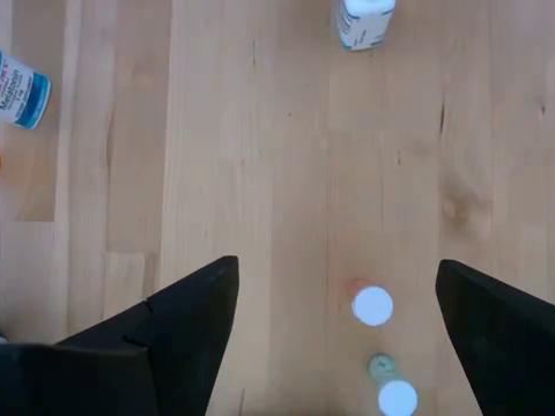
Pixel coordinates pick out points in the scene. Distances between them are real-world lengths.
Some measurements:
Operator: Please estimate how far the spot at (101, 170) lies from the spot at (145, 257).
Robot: 8.5 cm
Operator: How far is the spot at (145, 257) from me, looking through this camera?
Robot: 32.8 cm
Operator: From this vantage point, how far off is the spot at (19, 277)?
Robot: 33.6 cm
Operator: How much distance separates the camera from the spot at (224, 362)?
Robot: 31.7 cm
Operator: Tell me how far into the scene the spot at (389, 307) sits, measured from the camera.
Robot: 24.7 cm
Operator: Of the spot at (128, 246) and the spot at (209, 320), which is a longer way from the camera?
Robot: the spot at (128, 246)
